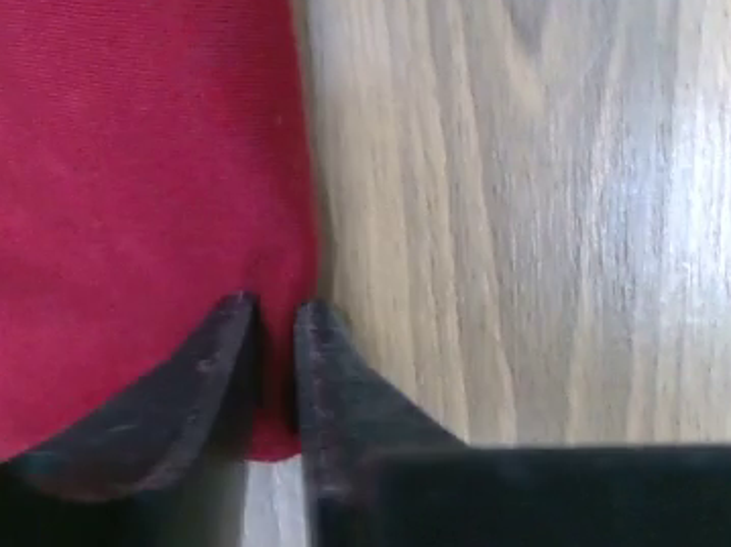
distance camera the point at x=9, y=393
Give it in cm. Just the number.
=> 15.6
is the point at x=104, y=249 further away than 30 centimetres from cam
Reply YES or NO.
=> NO.
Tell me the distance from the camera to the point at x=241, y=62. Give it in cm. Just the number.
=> 13.7
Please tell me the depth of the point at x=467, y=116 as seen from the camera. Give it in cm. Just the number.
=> 14.2
